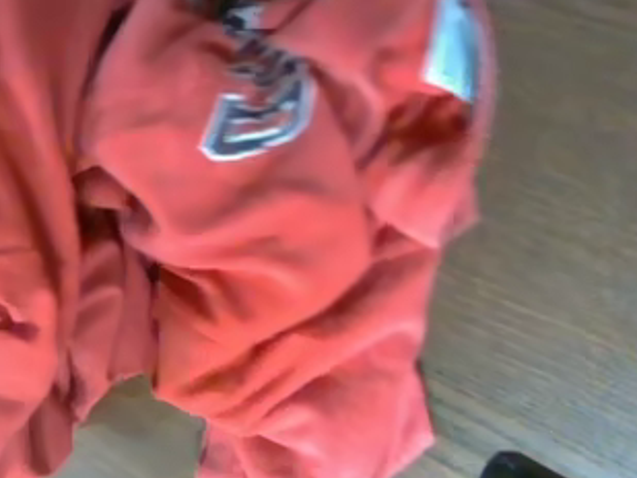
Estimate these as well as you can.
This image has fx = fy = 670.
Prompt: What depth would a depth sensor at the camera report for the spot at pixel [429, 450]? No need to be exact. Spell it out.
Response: two hundred sixty-seven millimetres

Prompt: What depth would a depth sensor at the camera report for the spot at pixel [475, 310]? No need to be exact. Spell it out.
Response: two hundred sixty-one millimetres

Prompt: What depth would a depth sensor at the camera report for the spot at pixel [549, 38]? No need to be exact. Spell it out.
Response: two hundred fifty-two millimetres

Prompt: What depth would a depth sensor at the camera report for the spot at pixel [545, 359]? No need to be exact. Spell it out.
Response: two hundred fifty-eight millimetres

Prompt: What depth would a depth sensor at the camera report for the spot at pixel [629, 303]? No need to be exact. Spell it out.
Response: two hundred fifty-one millimetres

